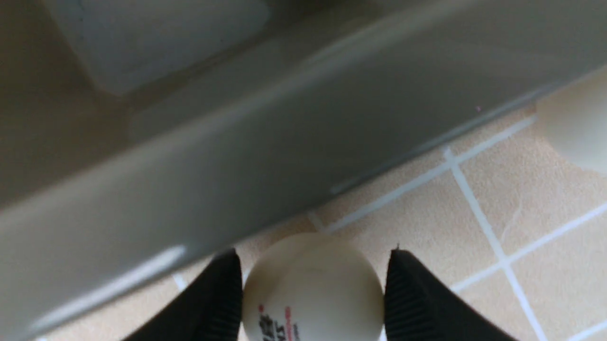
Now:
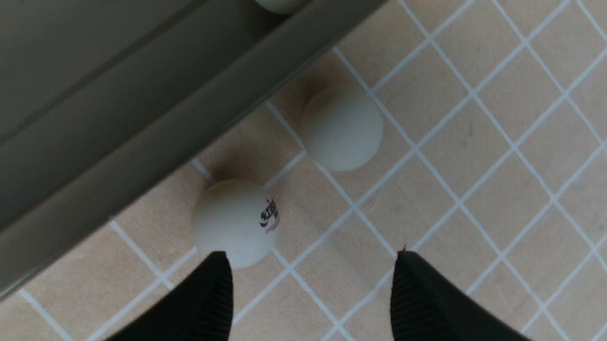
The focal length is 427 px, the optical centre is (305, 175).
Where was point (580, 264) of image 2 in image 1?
out of view
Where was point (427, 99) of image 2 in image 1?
out of view
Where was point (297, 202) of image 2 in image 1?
out of view
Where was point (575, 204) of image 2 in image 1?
out of view
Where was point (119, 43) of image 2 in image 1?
out of view
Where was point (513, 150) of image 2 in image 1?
out of view
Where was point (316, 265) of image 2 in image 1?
out of view
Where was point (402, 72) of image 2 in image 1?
out of view
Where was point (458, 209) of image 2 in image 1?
out of view
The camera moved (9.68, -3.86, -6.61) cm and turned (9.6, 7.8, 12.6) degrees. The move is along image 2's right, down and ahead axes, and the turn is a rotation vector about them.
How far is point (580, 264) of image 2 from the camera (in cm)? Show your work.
Same point in image 1: out of view, so can't triangulate
Depth by eye ≈ 26.3 cm
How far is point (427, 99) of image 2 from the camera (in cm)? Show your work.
Same point in image 1: out of view, so can't triangulate
Depth by eye ≈ 24.5 cm
